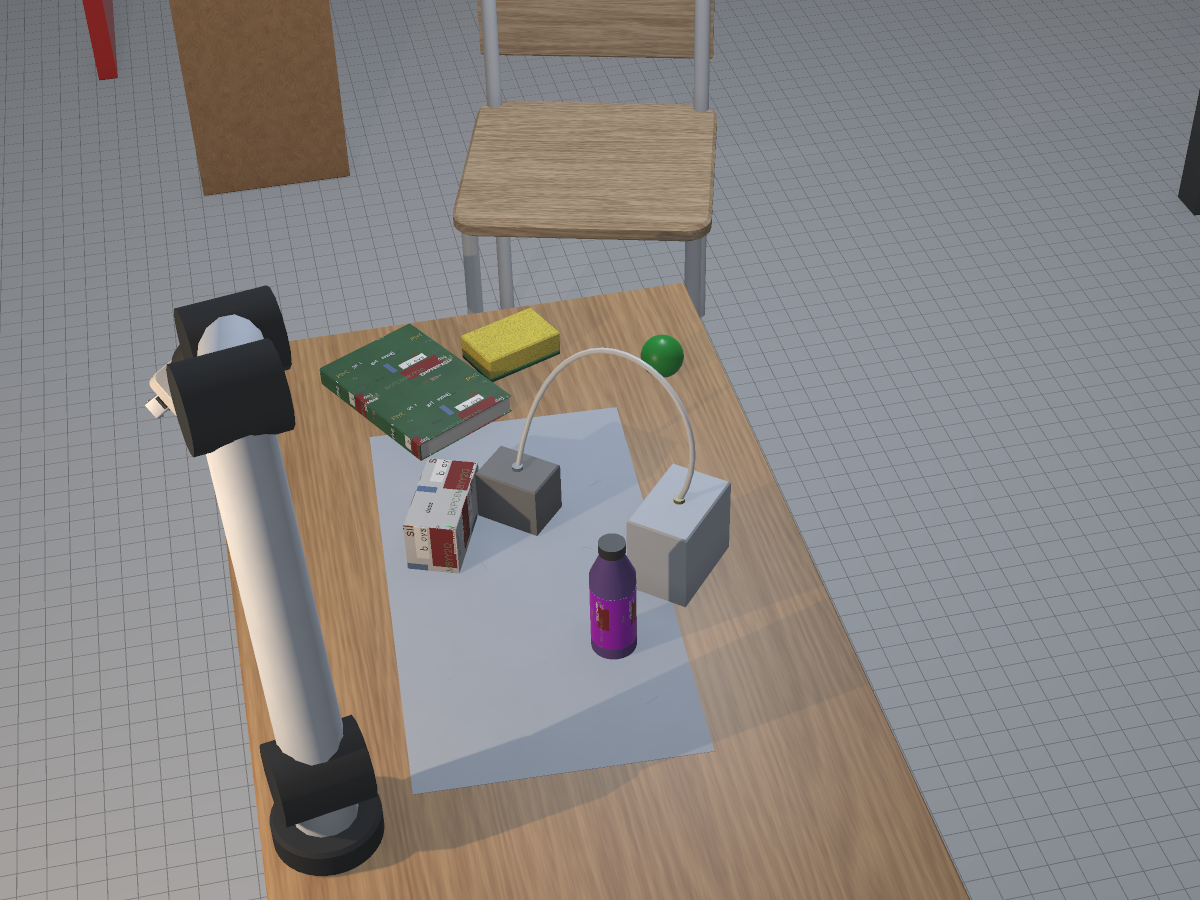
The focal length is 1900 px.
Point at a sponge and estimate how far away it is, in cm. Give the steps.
Position in the image: (510, 345)
Opposite edges: (468, 362), (553, 327)
Apparent size = √((553 − 468)² + (362 − 327)²) = 92 px
Real size ≈ 12.3 cm
Depth = focal length × real size / apparent size = 1900 × 12.3 / 92 = 254.0 cm
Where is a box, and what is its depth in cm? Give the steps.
Position in the image: (441, 516)
Opposite edges: (435, 570), (446, 460)
Apparent size = √((446 − 435)² + (570 − 460)²) = 111 px
Real size ≈ 13.6 cm
Depth = focal length × real size / apparent size = 1900 × 13.6 / 111 = 232.8 cm
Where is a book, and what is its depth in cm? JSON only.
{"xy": [415, 391], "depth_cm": 244.8}
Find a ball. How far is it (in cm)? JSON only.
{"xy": [663, 354], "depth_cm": 246.3}
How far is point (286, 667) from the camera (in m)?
1.784
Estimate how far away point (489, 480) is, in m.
2.248
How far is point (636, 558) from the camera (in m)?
2.159
